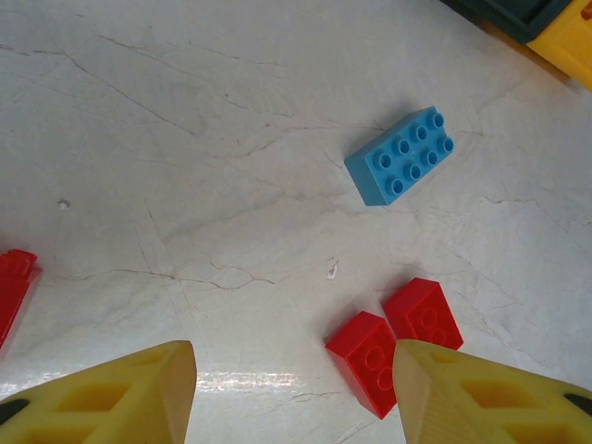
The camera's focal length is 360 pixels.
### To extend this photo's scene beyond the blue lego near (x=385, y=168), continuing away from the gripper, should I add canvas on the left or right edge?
Right.

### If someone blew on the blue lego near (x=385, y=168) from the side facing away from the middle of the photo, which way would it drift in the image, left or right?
Left.

